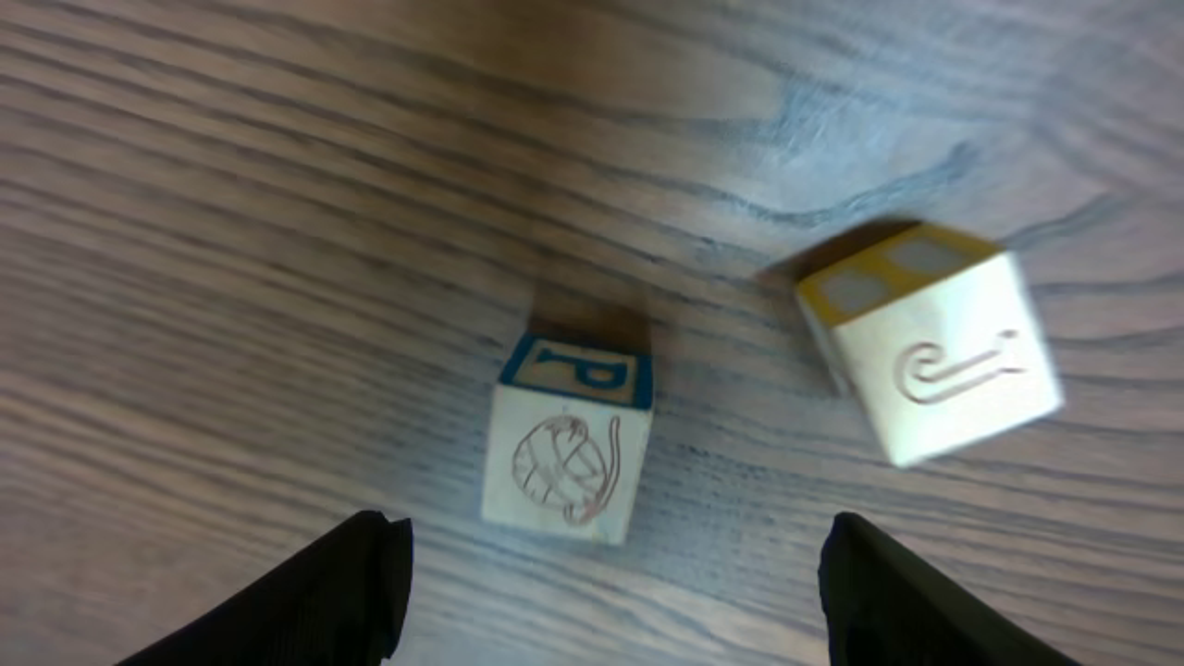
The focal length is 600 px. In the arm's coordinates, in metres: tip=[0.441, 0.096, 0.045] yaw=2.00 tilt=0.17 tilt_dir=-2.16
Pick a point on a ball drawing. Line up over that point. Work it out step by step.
Ball drawing: at (570, 444)
Spot straight below the gripper: (599, 483)
Gap right in the image ~ -0.005 m
Gap up in the image ~ 0.008 m
Image right, in the arm's axes = (cos(yaw), sin(yaw)) = (cos(2.00), sin(2.00)) = (-0.416, 0.909)
Image up, in the arm's axes = (-sin(yaw), cos(yaw)) = (-0.909, -0.416)
Move = gap right * image right + gap up * image up = -0.005 * (-0.416, 0.909) + 0.008 * (-0.909, -0.416) = (-0.005, -0.008) m
New position = tip + move = (0.441, 0.096) + (-0.005, -0.008) = (0.436, 0.088) m
Distance to move = sqrt((-0.005)**2 + (-0.008)**2) = 0.009 m
Lined up to begin with (within 0.02 m)? 0.009 < 0.02, so yes
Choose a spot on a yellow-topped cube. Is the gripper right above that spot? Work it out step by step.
Yellow-topped cube: at (929, 352)
Spot straight below the gripper: (599, 483)
Gap right in the image ~ 0.055 m
Gap up in the image ~ 0.029 m
Image right, in the arm's axes = (cos(yaw), sin(yaw)) = (cos(2.00), sin(2.00)) = (-0.416, 0.909)
Image up, in the arm's axes = (-sin(yaw), cos(yaw)) = (-0.909, -0.416)
Move = gap right * image right + gap up * image up = 0.055 * (-0.416, 0.909) + 0.029 * (-0.909, -0.416) = (-0.049, 0.038) m
New position = tip + move = (0.441, 0.096) + (-0.049, 0.038) = (0.392, 0.134) m
Distance to move = sqrt((-0.049)**2 + 0.038**2) = 0.062 m
Lined up (within 0.02 m)? 0.062 >= 0.02, so no
